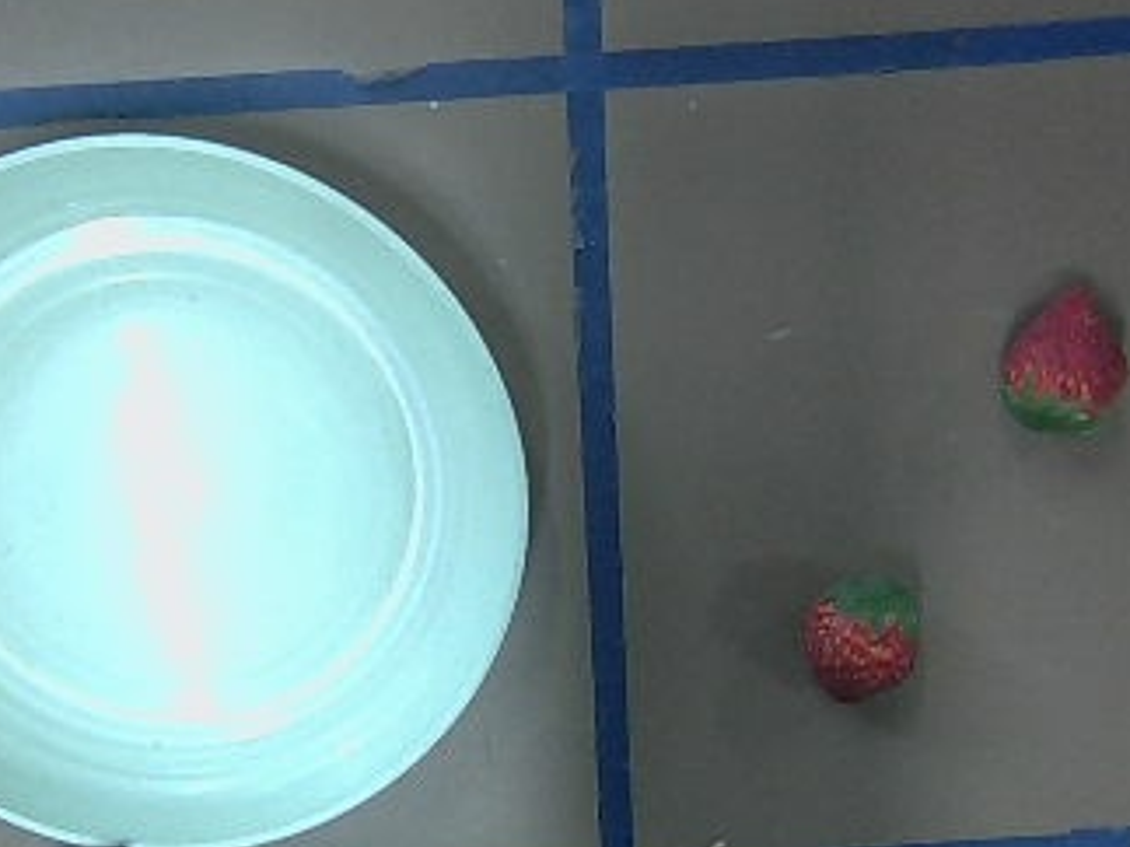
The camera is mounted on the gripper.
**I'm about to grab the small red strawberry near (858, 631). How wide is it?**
0.030 m.

